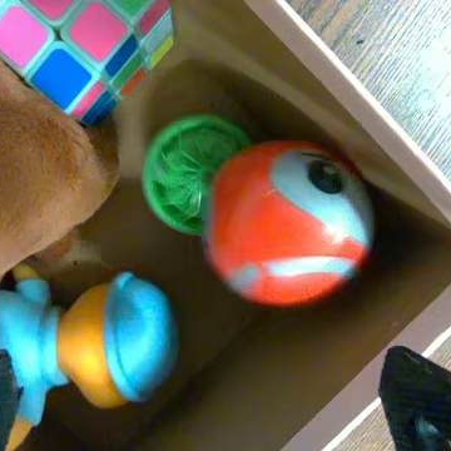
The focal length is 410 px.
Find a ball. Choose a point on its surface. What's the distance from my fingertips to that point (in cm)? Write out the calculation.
Where the fingertips would meet: pixel (199, 370), depth ≈ 9.5 cm
Ball: pixel (290, 232), depth ≈ 13.1 cm
Forward = object depth - fingertip depth = 13.1 - 9.5 = 3.6 cm
Right of the fingertips ≈ 2.9 cm
Down from the fingertips ≈ -3.2 cm
Straight-line distance = sqrt(forward^2 + right^2 + down^2) = sqrt(3.6^2 + 2.9^2 + (-3.2)^2) = 5.6 cm
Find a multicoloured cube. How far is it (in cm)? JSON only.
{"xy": [83, 48], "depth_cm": 13.6}
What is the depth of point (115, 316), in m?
0.162
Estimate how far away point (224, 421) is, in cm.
15.5
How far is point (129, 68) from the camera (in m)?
0.161
